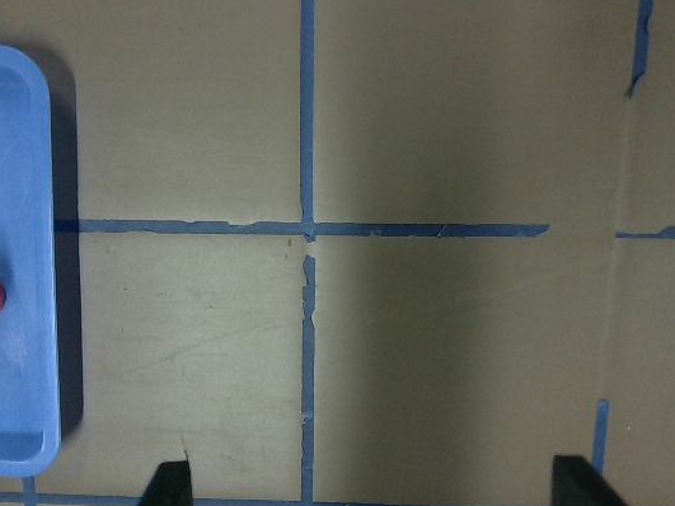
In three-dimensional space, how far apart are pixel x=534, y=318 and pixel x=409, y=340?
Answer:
100 millimetres.
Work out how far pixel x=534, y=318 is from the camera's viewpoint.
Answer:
471 millimetres.
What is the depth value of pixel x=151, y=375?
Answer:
482 millimetres.
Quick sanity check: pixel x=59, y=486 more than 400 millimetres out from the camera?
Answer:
Yes.
